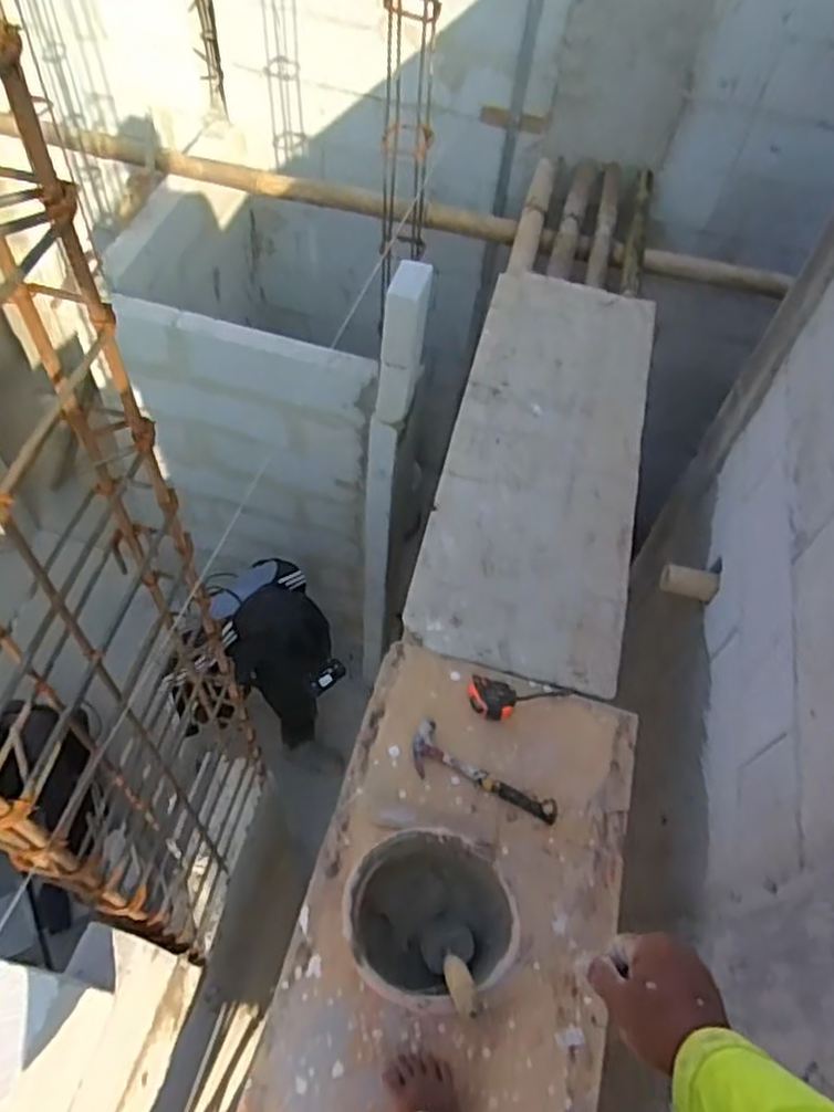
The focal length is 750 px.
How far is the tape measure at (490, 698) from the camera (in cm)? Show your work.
Edge pixels: (467, 688), (516, 705)
Physical size across the view ≈ 9.2 cm
Size in the image = √((516 − 467)² + (705 − 688)²) = 52 px
Distance = focal length × physical size ÷ size in the image = 750 × 9.2 ÷ 52 = 132.7 cm
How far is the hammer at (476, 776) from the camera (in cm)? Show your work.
Edge pixels: (414, 736), (552, 825)
Physical size across the view ≈ 27.8 cm
Size in the image = √((552 − 414)² + (825 − 736)²) = 164 px
Distance = focal length × physical size ÷ size in the image = 750 × 27.8 ÷ 164 = 127.1 cm
